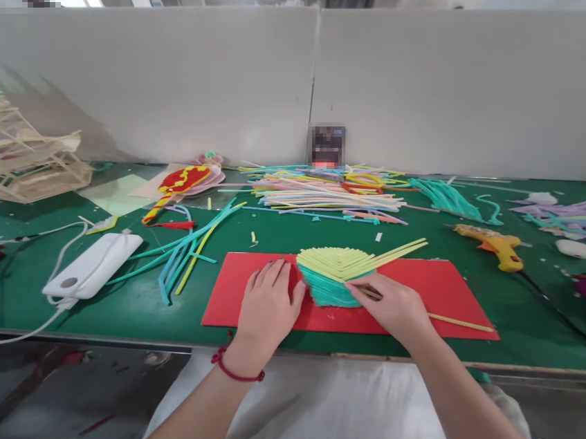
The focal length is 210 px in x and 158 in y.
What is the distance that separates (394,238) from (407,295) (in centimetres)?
19.1

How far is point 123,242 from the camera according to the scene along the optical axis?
0.377m

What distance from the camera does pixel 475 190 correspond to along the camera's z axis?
23.12 inches

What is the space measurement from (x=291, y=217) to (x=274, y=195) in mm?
83

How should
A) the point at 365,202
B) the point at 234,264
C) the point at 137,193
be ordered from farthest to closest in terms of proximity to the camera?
the point at 137,193 → the point at 365,202 → the point at 234,264

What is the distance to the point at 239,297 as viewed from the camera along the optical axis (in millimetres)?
308

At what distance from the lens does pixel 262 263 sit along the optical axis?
0.355 m

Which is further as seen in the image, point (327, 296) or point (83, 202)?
point (83, 202)

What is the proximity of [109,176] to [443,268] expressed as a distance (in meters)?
0.891

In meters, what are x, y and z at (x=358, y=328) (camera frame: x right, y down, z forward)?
(0.087, 0.194, 0.285)

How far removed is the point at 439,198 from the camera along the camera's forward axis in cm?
53.2

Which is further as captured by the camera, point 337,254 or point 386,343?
point 337,254

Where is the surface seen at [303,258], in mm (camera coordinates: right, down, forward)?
(17, 90, 368)

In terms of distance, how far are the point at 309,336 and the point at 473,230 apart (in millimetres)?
404

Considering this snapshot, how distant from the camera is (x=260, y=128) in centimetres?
54.5

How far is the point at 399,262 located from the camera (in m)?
0.375

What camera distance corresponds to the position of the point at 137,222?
458mm

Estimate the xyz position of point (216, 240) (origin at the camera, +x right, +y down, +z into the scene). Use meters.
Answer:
(-0.150, 0.054, 0.416)

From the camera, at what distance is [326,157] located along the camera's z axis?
2.968 feet

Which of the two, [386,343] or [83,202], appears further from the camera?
[83,202]

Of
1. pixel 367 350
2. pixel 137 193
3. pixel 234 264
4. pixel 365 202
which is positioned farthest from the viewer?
pixel 137 193

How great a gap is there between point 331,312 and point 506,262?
33.6cm

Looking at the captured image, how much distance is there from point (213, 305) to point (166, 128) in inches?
24.17
